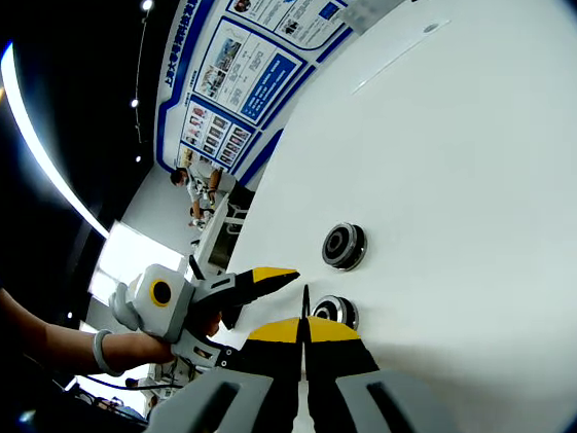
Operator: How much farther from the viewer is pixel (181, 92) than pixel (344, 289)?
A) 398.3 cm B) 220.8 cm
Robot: B)
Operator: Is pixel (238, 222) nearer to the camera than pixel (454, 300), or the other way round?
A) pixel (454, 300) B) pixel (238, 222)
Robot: A)
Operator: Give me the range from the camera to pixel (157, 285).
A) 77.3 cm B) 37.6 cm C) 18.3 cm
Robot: C)
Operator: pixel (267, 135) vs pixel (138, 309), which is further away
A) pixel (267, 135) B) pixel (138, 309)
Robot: A)
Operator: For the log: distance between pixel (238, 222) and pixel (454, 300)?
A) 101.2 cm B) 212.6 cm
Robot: B)
